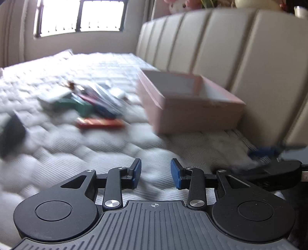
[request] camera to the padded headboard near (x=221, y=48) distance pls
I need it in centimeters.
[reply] 33.6 cm.
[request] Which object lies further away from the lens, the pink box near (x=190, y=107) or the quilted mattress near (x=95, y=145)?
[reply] The pink box.
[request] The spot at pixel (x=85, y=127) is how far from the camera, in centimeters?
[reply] 22.6 cm.
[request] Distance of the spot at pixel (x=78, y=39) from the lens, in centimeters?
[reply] 154.2 cm.
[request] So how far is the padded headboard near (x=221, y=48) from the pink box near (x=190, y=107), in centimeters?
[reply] 26.0 cm.
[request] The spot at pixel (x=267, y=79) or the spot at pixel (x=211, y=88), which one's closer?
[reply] The spot at pixel (x=267, y=79).
